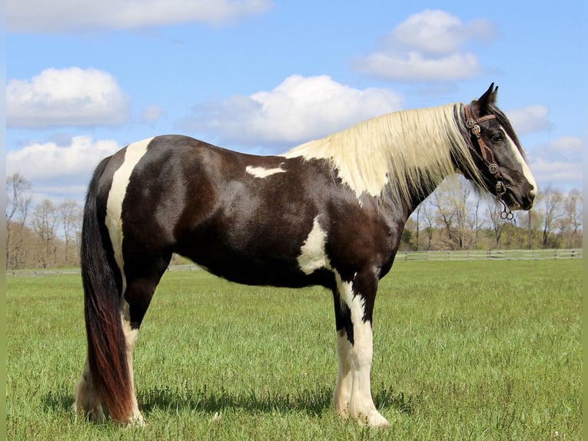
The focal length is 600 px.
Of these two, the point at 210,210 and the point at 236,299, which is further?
the point at 236,299

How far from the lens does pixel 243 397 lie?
6.09 m

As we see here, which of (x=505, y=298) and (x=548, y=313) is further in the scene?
(x=505, y=298)

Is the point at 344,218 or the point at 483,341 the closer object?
the point at 344,218

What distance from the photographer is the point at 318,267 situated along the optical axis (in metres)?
5.29

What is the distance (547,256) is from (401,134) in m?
49.2

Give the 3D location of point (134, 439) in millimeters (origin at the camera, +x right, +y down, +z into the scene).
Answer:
(-1260, 1738, 4727)

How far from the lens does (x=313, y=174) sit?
5394 mm

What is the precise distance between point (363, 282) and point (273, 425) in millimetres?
1442

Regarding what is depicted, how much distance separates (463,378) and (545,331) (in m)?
4.00

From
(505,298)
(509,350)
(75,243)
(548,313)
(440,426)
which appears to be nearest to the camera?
(440,426)

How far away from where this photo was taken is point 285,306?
14.9 meters

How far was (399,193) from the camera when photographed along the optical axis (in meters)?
5.52

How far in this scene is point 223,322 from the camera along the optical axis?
39.8ft

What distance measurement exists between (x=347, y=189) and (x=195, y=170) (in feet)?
4.44

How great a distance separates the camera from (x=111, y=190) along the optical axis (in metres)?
5.23

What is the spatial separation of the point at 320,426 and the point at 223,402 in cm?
119

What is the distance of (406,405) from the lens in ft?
19.2

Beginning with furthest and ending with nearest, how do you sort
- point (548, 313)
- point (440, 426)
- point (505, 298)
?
point (505, 298), point (548, 313), point (440, 426)

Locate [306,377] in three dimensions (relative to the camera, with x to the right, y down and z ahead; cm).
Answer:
(14, 181, 686)

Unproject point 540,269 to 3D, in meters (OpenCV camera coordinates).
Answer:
(13.91, 2.75, 33.65)

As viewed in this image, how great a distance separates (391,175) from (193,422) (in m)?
2.81

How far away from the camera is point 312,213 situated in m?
5.24
